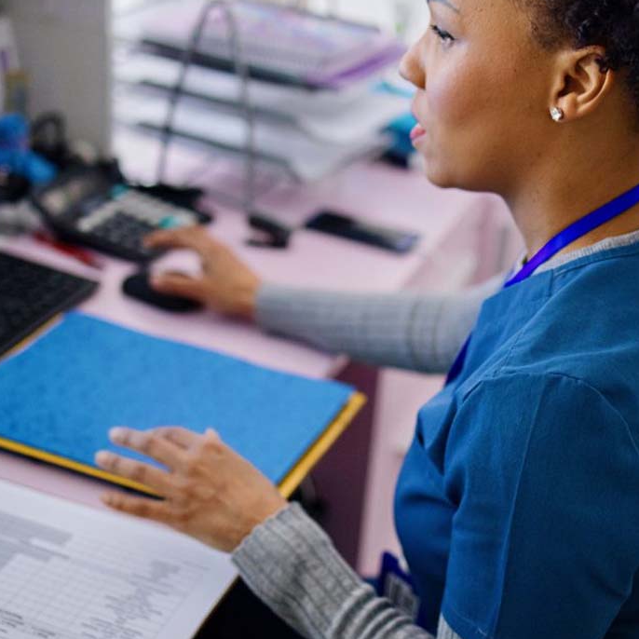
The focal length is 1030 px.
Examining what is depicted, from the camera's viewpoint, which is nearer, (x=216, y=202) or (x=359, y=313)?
(x=359, y=313)

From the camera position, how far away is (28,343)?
121cm

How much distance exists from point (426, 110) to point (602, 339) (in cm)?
28

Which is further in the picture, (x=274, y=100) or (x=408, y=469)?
(x=274, y=100)

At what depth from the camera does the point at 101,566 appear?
2.96 feet

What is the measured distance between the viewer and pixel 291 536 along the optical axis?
36.8 inches

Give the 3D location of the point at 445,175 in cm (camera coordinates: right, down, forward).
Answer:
(12, -13, 95)

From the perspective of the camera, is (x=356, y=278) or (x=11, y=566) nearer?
(x=11, y=566)

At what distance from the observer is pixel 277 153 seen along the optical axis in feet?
5.57

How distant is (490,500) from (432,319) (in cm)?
57

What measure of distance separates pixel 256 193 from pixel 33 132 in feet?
1.27

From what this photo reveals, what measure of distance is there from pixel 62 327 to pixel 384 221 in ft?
2.27

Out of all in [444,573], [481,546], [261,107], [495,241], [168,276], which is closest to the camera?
[481,546]

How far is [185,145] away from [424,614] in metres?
0.97

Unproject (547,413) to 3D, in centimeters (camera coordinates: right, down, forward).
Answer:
(17, 7, 76)

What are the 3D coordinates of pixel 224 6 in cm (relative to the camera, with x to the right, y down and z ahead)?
(-15, -51, 168)

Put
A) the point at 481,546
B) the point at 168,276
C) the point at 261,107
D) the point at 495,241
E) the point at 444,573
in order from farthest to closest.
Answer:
the point at 495,241 → the point at 261,107 → the point at 168,276 → the point at 444,573 → the point at 481,546

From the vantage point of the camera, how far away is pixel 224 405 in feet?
3.73

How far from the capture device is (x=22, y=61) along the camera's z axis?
174 cm

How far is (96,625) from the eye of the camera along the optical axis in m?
0.84

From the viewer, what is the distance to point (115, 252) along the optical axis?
146 centimetres

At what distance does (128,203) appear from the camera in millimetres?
1583

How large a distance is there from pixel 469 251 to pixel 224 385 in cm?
106
